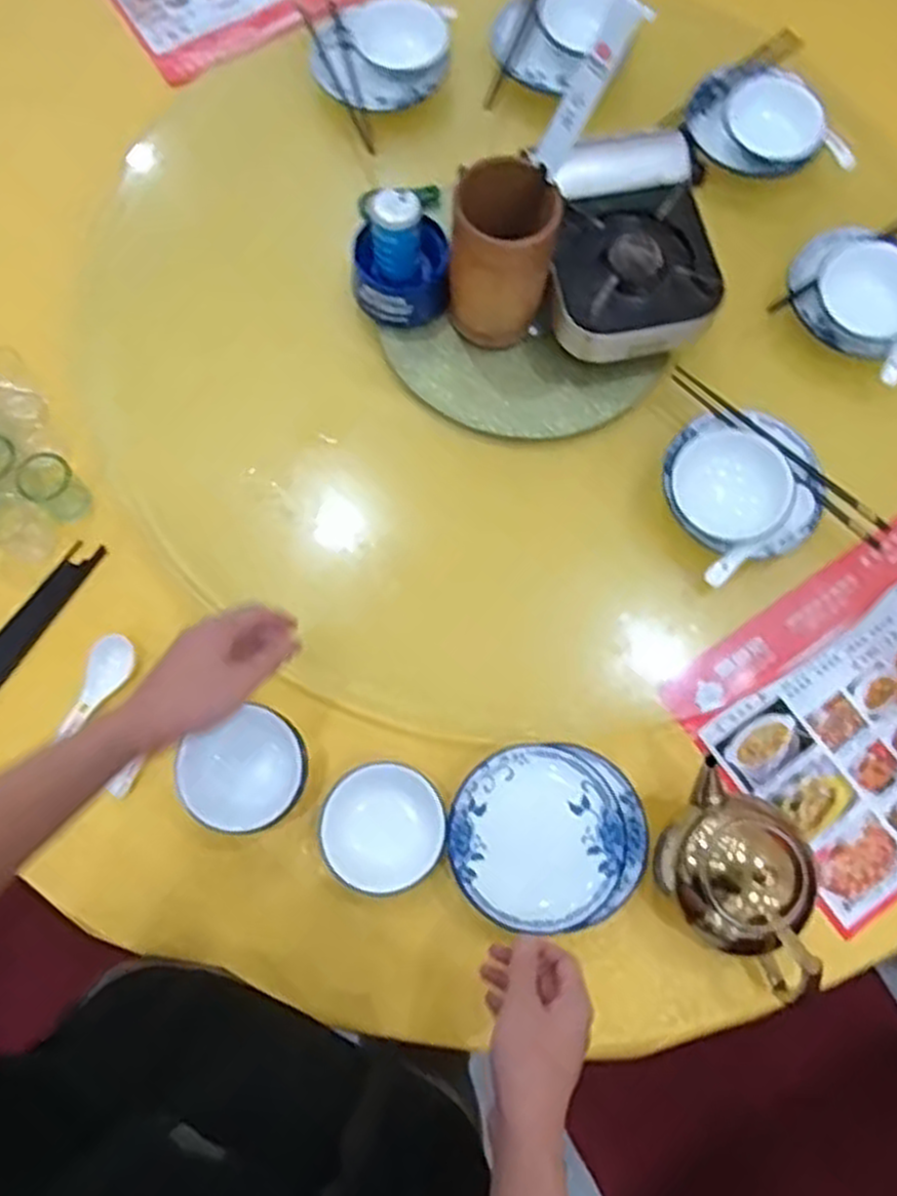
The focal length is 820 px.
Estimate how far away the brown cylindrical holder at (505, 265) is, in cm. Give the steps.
Opposite edges: (510, 156), (499, 349)
Physical size ≈ 19.6 cm
Size in the image = √((510 − 499)² + (349 − 156)²) = 193 px
Distance = focal length × physical size ÷ size in the image = 820 × 19.6 ÷ 193 = 83.3 cm
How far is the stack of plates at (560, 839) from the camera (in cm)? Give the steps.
Opposite edges: (446, 839), (648, 839)
Physical size ≈ 18.7 cm
Size in the image = 648 − 446 = 202 px
Distance = focal length × physical size ÷ size in the image = 820 × 18.7 ÷ 202 = 75.9 cm
